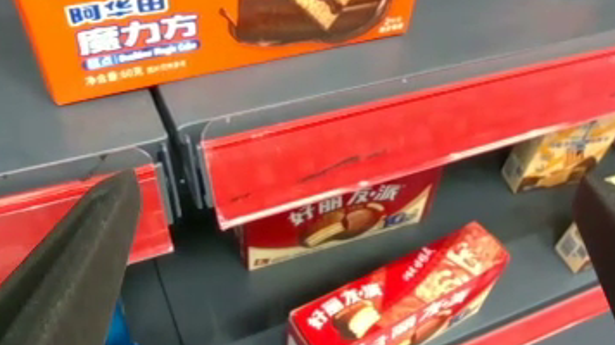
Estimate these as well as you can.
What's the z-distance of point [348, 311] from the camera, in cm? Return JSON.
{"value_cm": 53}
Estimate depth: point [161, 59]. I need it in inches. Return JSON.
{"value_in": 10}
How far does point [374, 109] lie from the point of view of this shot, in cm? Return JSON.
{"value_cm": 26}
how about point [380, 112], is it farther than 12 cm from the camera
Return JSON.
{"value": true}
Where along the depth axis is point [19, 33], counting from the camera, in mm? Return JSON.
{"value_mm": 280}
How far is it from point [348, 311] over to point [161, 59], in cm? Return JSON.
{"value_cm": 35}
